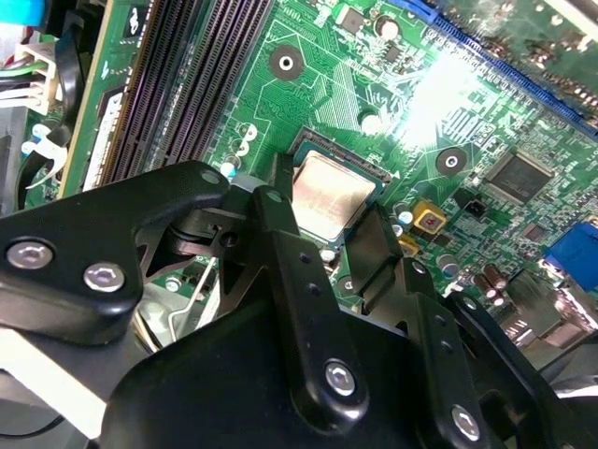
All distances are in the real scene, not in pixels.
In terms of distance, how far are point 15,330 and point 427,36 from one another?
0.454ft

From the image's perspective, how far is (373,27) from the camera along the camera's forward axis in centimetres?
12.5

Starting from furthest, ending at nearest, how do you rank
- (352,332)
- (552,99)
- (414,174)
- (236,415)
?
1. (414,174)
2. (552,99)
3. (352,332)
4. (236,415)

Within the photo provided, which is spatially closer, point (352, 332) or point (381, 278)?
point (352, 332)

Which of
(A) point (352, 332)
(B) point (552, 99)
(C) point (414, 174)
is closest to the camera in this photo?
(A) point (352, 332)

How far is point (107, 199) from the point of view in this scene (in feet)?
0.270

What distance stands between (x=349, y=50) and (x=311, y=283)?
0.290ft

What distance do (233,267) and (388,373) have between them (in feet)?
0.181

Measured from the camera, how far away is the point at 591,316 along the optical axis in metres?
0.152

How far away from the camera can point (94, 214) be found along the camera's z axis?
7.6 centimetres

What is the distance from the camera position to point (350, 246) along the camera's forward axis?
15.8 cm

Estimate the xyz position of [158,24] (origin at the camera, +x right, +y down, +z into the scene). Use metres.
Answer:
(-0.046, -0.065, 0.121)

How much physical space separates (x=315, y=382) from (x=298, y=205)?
98mm

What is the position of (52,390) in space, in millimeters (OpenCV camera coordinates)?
(-40, 28, 60)

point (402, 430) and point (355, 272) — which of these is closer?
point (402, 430)

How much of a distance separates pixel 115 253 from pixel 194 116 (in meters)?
0.082

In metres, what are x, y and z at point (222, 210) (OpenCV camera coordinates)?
(-0.022, -0.003, 0.106)

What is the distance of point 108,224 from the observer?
0.076 metres

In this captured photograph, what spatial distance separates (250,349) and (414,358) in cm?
3.9

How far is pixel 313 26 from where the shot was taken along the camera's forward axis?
0.125 metres

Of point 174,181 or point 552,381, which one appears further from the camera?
point 552,381

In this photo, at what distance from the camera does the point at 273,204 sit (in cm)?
10.9

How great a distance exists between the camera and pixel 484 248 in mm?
170
